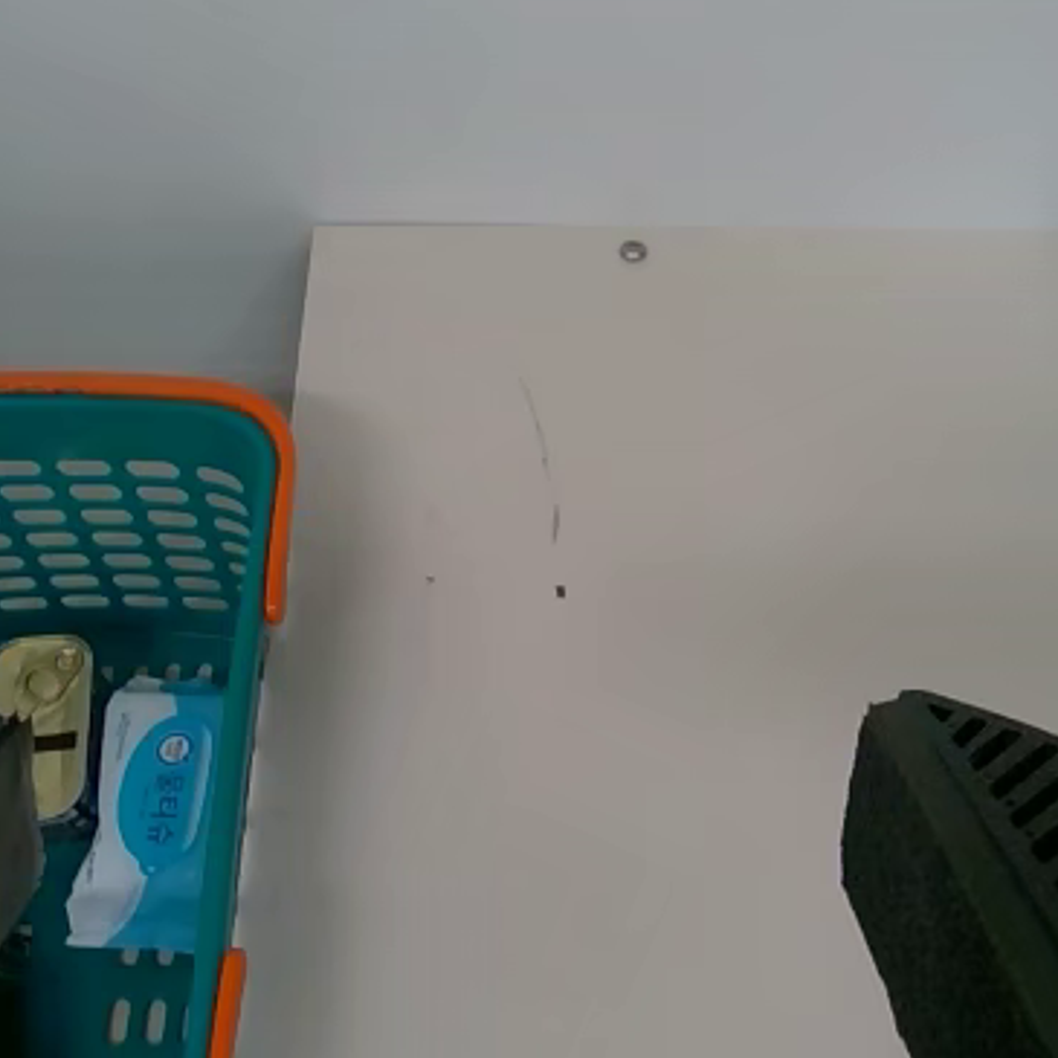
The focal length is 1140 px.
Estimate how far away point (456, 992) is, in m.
0.428
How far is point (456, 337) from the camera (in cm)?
57.3
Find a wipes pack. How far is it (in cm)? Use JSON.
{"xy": [134, 891], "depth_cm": 53.6}
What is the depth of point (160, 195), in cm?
58.7
